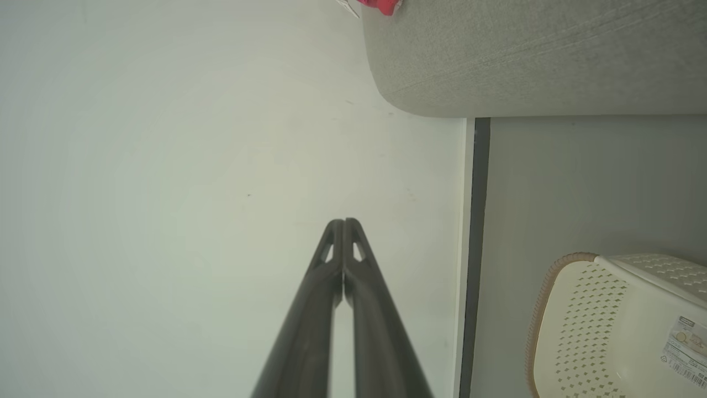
Input: Does point (573,367) sit beyond the 80 centimetres mark from the camera? Write 1 for yes and 0 for no.
Output: 0
Input: Between point (570,357) and point (533,138), what's closest to the camera?
Output: Point (570,357)
Input: Answer this for the image: point (74,195) closer to the camera than point (426,291)? Write 1 for yes and 0 for no.
Output: 1
